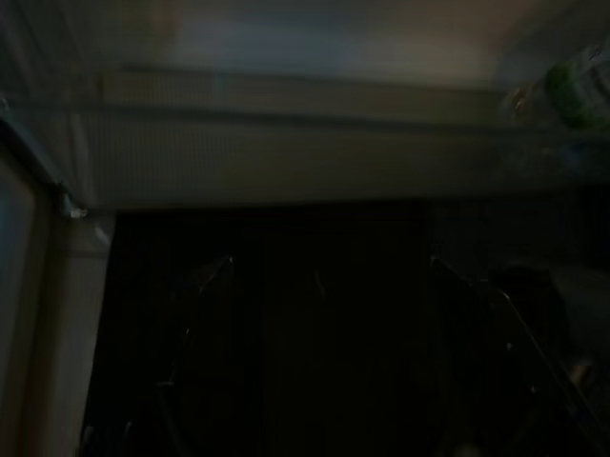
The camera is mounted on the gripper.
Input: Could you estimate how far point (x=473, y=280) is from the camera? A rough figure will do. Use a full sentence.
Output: The distance from the camera to point (x=473, y=280) is 9 cm.
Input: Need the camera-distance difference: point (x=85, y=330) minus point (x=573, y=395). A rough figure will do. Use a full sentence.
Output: The additional distance from the camera to point (x=85, y=330), beyond point (x=573, y=395), is 36 cm.
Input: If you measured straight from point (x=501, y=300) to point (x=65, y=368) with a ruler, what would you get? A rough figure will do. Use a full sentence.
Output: The segment joining point (x=501, y=300) and point (x=65, y=368) has a length of 45 cm.
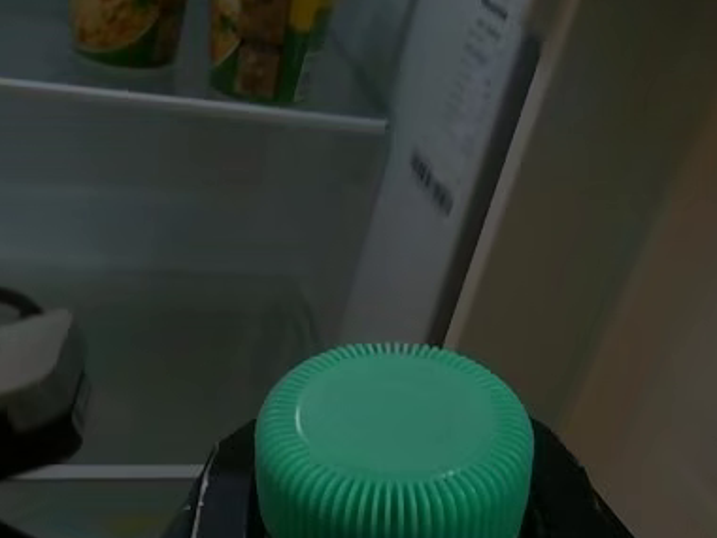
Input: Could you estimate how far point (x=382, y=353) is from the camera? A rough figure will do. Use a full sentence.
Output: The distance from the camera to point (x=382, y=353) is 8 cm.
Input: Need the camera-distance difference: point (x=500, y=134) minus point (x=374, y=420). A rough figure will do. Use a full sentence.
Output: The additional distance from the camera to point (x=500, y=134), beyond point (x=374, y=420), is 25 cm.
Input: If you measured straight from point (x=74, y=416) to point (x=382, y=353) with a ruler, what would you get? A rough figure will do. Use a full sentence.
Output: The segment joining point (x=74, y=416) and point (x=382, y=353) has a length of 15 cm.
